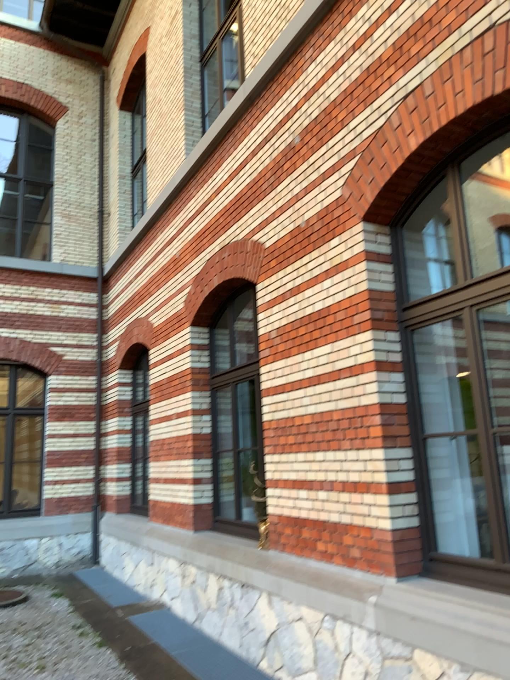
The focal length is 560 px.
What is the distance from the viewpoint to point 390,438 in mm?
3635

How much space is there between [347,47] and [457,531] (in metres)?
3.59

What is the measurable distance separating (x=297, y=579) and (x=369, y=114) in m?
3.37

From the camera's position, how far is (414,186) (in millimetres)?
3812

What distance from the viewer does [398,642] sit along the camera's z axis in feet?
10.4

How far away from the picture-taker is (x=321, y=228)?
4406mm

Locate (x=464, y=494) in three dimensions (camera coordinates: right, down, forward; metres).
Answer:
(1.44, 1.10, 3.84)

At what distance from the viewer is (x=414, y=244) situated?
417cm

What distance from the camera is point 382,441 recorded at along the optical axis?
3.63 meters

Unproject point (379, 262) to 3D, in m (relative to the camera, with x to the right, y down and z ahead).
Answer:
(0.87, -0.48, 3.88)

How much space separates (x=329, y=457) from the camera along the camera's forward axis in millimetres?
4023

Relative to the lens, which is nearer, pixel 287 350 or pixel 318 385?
pixel 318 385

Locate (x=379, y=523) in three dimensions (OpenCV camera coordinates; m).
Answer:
(0.80, 1.21, 3.55)

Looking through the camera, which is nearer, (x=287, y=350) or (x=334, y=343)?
(x=334, y=343)

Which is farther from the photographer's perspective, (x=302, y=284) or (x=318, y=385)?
(x=302, y=284)

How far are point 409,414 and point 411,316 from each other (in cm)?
67

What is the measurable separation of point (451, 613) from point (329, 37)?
13.5 feet

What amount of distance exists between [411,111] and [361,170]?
57 cm

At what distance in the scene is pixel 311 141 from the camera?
459cm

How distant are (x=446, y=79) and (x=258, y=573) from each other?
12.4 feet

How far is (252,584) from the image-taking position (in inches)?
179
